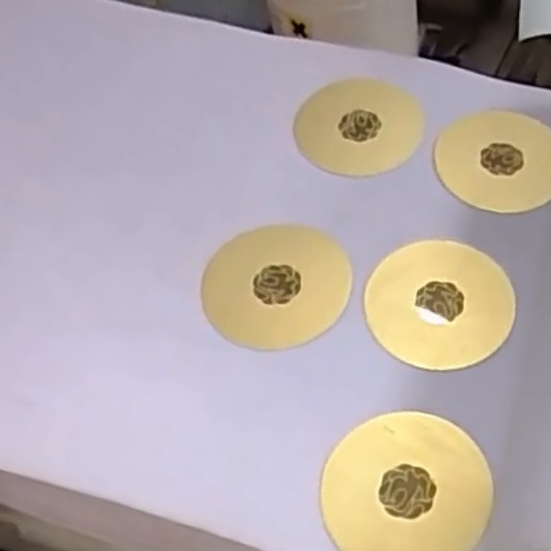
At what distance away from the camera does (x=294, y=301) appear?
1.061ft

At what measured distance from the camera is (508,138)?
355 millimetres

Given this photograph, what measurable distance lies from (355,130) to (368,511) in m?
0.181

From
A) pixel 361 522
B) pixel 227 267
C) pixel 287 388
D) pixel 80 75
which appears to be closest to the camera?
pixel 361 522

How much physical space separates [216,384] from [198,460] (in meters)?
0.032

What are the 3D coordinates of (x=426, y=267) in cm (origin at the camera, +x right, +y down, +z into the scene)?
(6.2, -0.3, 32.0)

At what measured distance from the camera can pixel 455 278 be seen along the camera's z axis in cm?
31.7

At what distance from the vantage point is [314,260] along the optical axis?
332 millimetres

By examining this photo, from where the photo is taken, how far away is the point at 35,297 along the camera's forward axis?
34.6 centimetres

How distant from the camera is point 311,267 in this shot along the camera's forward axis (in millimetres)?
331

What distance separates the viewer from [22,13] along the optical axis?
0.467 meters

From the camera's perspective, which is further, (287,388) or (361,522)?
(287,388)

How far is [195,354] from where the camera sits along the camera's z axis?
1.055 ft

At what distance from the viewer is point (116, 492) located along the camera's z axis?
288mm

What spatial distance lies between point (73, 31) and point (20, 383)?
217mm

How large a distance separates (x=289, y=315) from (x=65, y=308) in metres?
0.092

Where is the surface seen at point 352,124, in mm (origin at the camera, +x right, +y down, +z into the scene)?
(37, -70, 373)

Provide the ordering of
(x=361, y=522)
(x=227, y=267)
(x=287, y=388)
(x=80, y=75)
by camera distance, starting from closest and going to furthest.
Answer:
1. (x=361, y=522)
2. (x=287, y=388)
3. (x=227, y=267)
4. (x=80, y=75)

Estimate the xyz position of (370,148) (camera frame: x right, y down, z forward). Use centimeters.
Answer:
(4.5, -5.8, 36.6)

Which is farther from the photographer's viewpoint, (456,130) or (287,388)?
(456,130)

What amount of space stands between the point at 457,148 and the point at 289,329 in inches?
4.69

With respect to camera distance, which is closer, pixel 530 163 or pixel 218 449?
pixel 218 449
